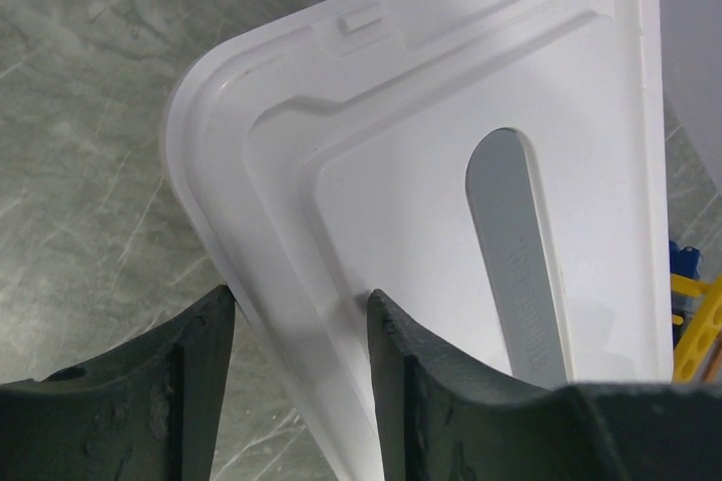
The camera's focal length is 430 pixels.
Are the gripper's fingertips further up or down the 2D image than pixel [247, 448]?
up

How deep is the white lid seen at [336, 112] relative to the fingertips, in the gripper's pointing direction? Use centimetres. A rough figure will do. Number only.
3

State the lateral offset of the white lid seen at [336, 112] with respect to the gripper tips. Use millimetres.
11 to the right

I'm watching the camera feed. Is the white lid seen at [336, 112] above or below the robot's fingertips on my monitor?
above

